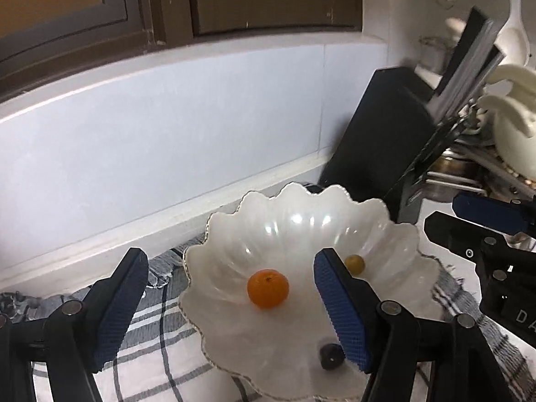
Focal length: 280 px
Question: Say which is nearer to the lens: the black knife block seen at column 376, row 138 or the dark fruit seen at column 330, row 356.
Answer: The dark fruit

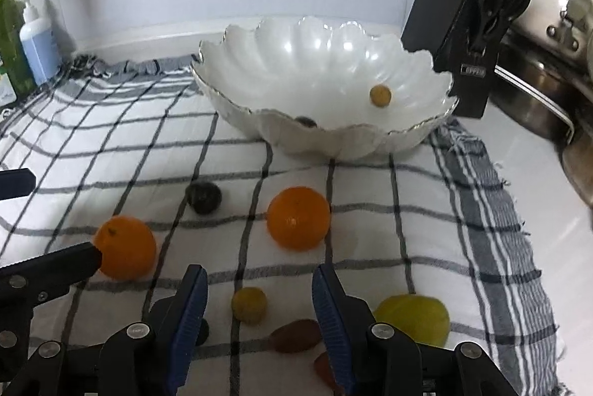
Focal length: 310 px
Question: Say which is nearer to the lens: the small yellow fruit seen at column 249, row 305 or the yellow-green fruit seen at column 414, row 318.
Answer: The yellow-green fruit

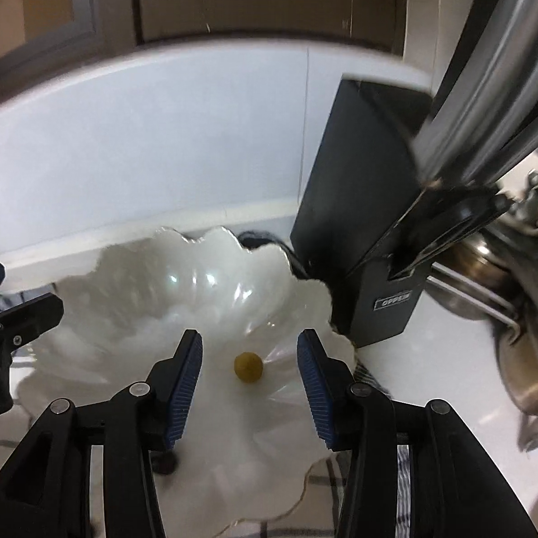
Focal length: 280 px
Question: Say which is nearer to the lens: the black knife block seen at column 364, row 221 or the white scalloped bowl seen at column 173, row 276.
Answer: The black knife block

